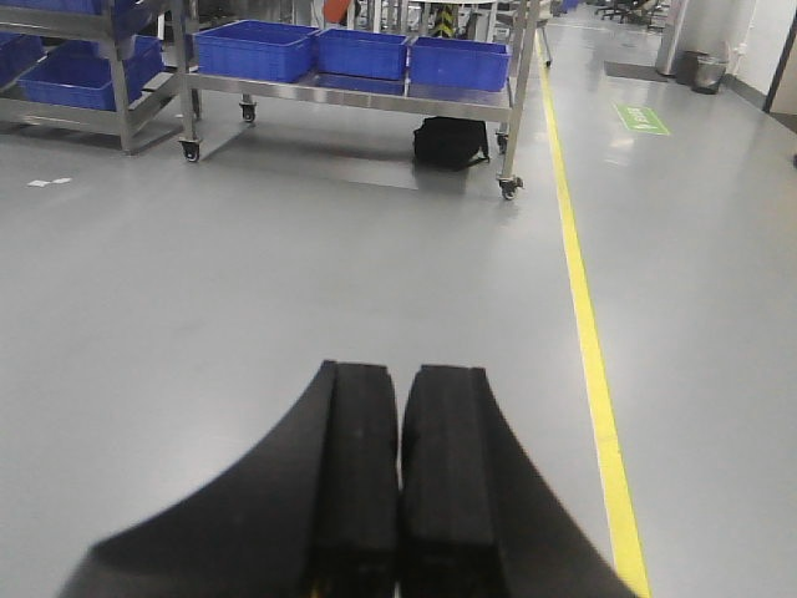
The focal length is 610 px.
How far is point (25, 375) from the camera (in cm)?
144.9
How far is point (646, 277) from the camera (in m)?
2.093
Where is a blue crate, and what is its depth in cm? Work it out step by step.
Position in the image: (262, 50)
Endpoints: (196, 43), (312, 56)
Span in pixels = √((312 - 196)² + (56 - 43)²) = 117 px
Physical span ≈ 50.8 cm
Depth = focal length × physical span / span in pixels = 610 × 50.8 / 117 = 264.9 cm
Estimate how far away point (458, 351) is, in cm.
164.0
